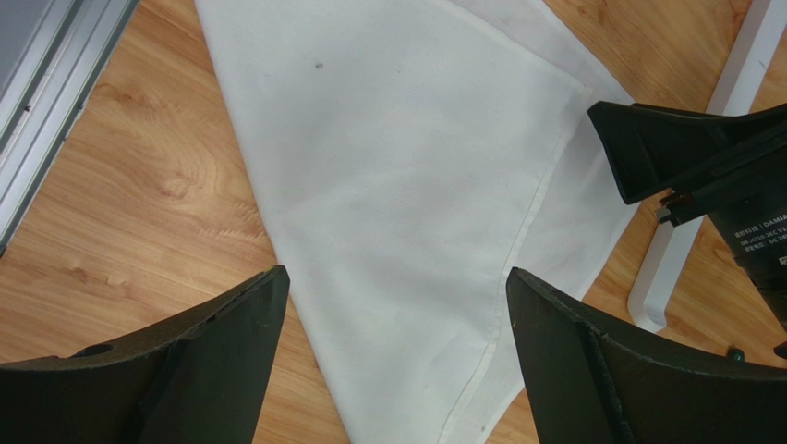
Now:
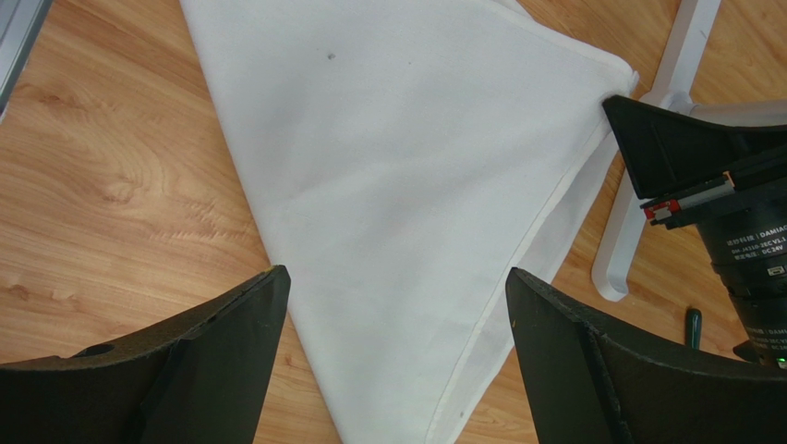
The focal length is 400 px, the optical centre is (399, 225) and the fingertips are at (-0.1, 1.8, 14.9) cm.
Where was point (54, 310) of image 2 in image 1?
[108, 294]
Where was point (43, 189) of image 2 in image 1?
[109, 180]
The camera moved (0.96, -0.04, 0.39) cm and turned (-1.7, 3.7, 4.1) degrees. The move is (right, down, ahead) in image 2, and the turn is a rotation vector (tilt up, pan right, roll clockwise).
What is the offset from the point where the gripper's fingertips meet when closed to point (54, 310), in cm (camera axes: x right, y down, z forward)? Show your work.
Match in image 1: (108, 294)
Lens distortion: small
With the camera's turn undone = (108, 294) rotated by (1.7, -3.7, -4.1) degrees = (74, 307)
Shift in x = 74 - 54 = 20 px
Pixels from centre = 74 - 399 = -325 px
Depth = (focal length × move right - pixels from centre × move ahead) / shift = (400 × 0.96 - (-325) × 0.39) / 20 = (384 - (-126.75)) / 20 = 510.75 / 20 = 25.5 cm
Right of the camera ≈ -22.3 cm
Down from the camera ≈ 5.5 cm
From the fingertips = (right, down, depth) - fingertips = (-22.3, 5.5, 25.5) - (-0.1, 1.8, 14.9) = (-22.2, 3.7, 10.6) cm
Is that point where the fingertips would close? no
